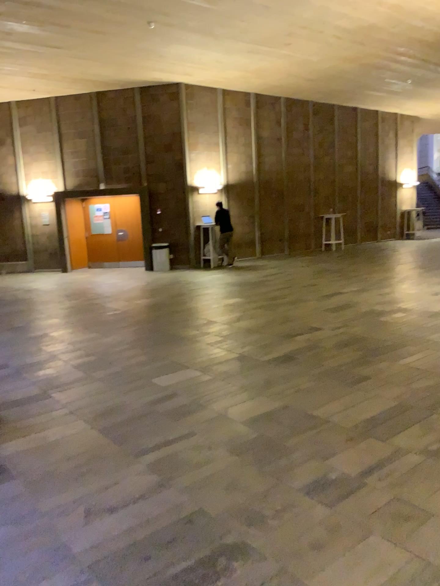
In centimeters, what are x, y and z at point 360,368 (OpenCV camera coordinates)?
(123, 72, 427)

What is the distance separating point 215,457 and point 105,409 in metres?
1.15

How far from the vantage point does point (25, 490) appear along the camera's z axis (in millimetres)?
2596

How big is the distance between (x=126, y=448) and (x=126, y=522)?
749mm

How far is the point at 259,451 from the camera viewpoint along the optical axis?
291 cm

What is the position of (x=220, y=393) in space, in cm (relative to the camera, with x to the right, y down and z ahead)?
(1, 85, 386)

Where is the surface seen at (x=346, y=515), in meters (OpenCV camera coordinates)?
(0.59, 1.06, 2.27)

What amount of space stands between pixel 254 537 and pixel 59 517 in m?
0.94

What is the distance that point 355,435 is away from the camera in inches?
120

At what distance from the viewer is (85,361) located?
4.88 meters

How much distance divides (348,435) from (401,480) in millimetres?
559

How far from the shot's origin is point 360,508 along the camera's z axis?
231cm

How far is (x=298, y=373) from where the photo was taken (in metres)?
4.24

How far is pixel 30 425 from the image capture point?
135 inches

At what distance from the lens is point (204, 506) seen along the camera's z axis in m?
2.39

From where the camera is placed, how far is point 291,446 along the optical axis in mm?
2945
